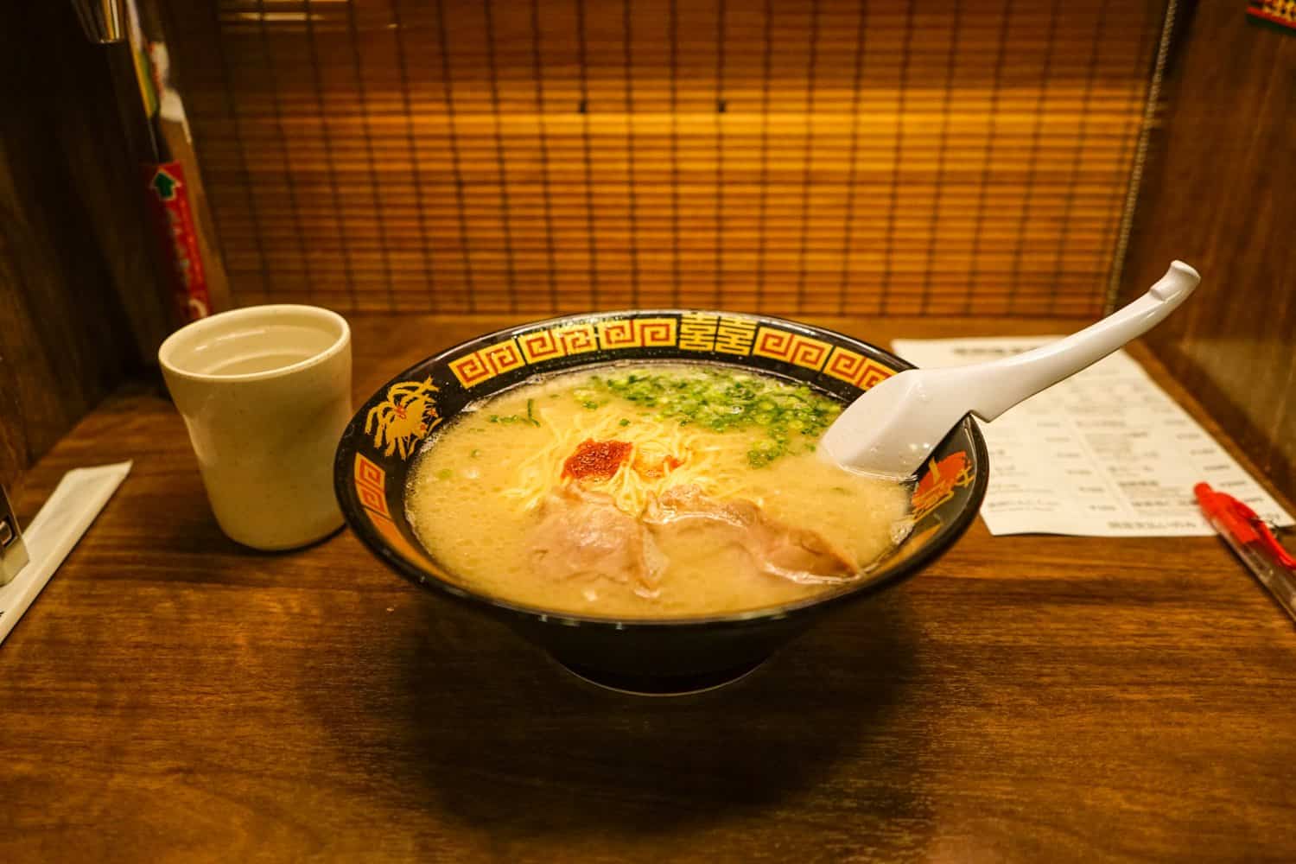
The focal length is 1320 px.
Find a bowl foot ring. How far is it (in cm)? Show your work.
Position in the image: (661, 680)
Edges: (555, 662), (762, 664)
Size in the image = √((762 − 555)² + (664 − 662)²) = 207 px
Real size ≈ 6.8 cm
Distance = focal length × real size / size in the image = 1320 × 6.8 / 207 = 43.4 cm
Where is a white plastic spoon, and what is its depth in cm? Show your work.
Position in the image: (981, 388)
Edges: (823, 457), (1199, 279)
Size in the image = √((1199 − 823)² + (457 − 279)²) = 416 px
Real size ≈ 14.0 cm
Distance = focal length × real size / size in the image = 1320 × 14.0 / 416 = 44.4 cm
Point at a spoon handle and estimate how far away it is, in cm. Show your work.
Position in the image: (1070, 352)
Edges: (966, 401), (1199, 282)
Size in the image = √((1199 − 966)² + (401 − 282)²) = 262 px
Real size ≈ 8.8 cm
Distance = focal length × real size / size in the image = 1320 × 8.8 / 262 = 44.3 cm
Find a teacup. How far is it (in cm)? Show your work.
Position in the image: (264, 416)
Edges: (251, 308), (282, 548)
Size in the image = √((282 − 251)² + (548 − 308)²) = 242 px
Real size ≈ 9.1 cm
Distance = focal length × real size / size in the image = 1320 × 9.1 / 242 = 49.6 cm
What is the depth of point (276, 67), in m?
0.657
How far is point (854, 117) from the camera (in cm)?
66.4
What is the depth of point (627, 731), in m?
0.425
